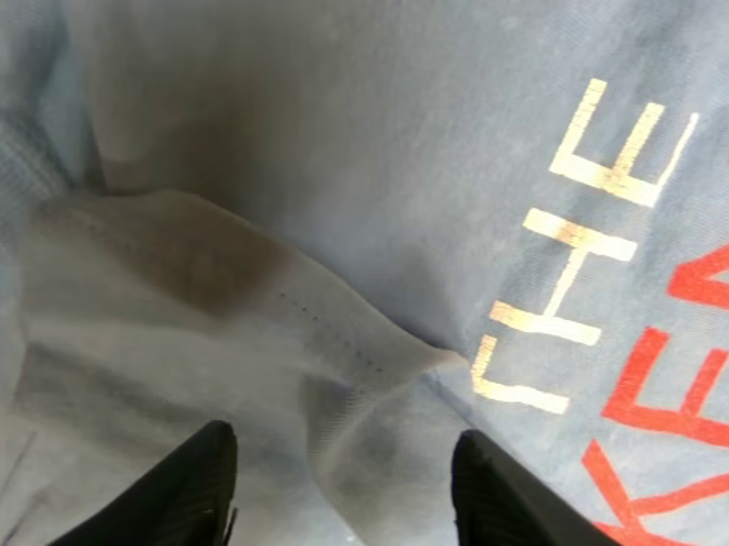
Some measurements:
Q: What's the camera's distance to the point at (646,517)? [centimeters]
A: 16.2 centimeters
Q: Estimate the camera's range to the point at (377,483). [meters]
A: 0.134 meters
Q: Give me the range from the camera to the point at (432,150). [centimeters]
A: 11.7 centimeters
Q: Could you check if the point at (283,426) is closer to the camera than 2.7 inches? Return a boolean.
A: False
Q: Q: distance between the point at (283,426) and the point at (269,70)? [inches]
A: 3.5 inches
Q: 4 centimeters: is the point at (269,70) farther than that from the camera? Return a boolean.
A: True
